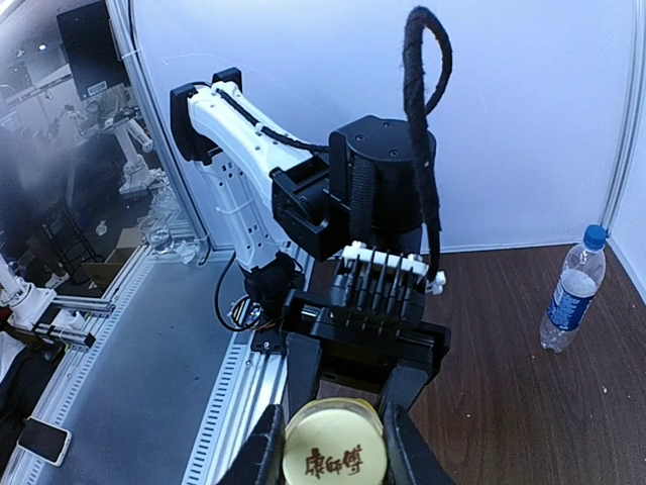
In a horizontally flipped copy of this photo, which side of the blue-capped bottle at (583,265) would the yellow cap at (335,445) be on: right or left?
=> Right.
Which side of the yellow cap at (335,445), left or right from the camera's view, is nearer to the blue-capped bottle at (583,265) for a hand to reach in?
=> Right.
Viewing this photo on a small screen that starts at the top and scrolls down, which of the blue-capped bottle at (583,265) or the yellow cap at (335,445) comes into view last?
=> The yellow cap.
